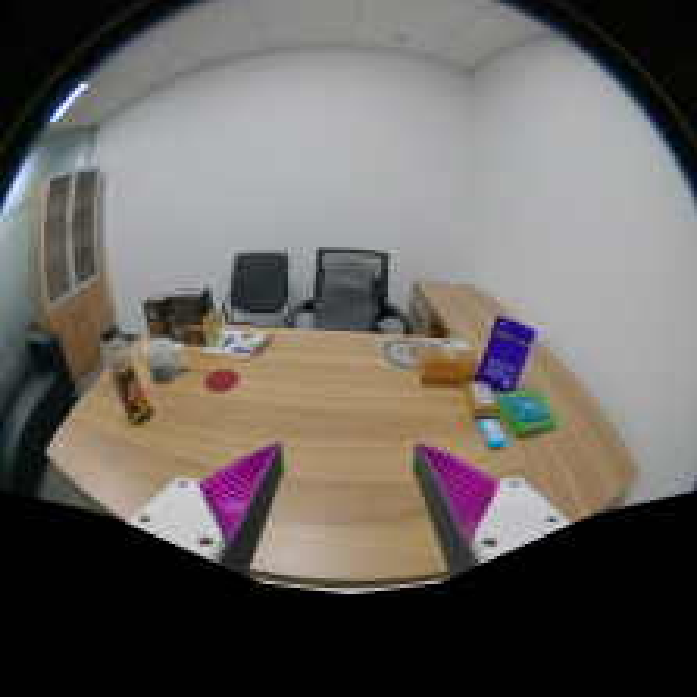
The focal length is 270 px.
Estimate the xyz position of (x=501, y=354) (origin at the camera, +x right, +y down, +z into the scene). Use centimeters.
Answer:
(41.2, 1.8, 65.4)

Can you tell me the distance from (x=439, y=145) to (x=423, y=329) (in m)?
1.354

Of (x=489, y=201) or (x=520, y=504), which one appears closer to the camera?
(x=520, y=504)

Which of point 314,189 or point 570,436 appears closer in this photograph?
point 570,436

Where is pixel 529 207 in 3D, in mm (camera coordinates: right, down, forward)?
(905, -702, 995)

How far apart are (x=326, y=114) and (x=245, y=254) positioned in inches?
45.42

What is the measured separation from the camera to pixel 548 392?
0.671 meters

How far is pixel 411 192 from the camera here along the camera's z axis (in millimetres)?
1629

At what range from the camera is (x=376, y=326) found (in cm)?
152.6

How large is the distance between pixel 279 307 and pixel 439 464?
167.0cm

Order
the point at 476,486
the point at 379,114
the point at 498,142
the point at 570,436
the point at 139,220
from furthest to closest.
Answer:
the point at 139,220, the point at 379,114, the point at 498,142, the point at 570,436, the point at 476,486

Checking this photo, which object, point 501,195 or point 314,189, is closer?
point 501,195

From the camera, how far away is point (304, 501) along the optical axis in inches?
15.26

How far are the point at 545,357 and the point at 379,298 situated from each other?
3.105 feet

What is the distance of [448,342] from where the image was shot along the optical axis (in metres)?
0.897

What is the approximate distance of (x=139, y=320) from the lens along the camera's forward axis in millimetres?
2044

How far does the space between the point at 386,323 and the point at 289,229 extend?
1026 millimetres

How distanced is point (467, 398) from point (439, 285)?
3.399ft

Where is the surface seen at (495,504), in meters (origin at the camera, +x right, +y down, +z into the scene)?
(0.053, 0.057, 0.075)

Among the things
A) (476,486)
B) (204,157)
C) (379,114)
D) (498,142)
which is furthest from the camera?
(204,157)

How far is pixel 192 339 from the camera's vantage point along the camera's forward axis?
2.475ft

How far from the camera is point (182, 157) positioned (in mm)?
1379

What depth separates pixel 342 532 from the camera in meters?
0.342
